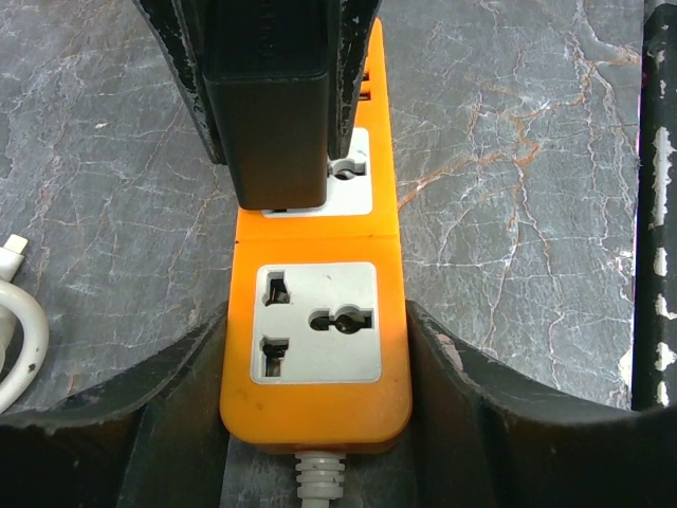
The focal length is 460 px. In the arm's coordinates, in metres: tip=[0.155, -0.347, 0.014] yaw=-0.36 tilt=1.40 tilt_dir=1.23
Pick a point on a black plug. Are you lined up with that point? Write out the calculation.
Black plug: at (271, 138)
Spot straight below the gripper: (320, 312)
Error right in the image ≈ -0.004 m
Error up in the image ≈ 0.020 m
Image right, in the arm's axes = (cos(yaw), sin(yaw)) = (cos(-0.36), sin(-0.36)) = (0.936, -0.352)
Image up, in the arm's axes = (-sin(yaw), cos(yaw)) = (0.352, 0.936)
Move = error right * image right + error up * image up = -0.004 * (0.936, -0.352) + 0.020 * (0.352, 0.936) = (0.003, 0.020) m
Goal = tip + move = (0.155, -0.347) + (0.003, 0.020) = (0.158, -0.327) m
Length of the move = sqrt(0.003^2 + 0.020^2) = 0.02022 m
Lined up (within 0.02 m)? 0.02022 >= 0.02, so no
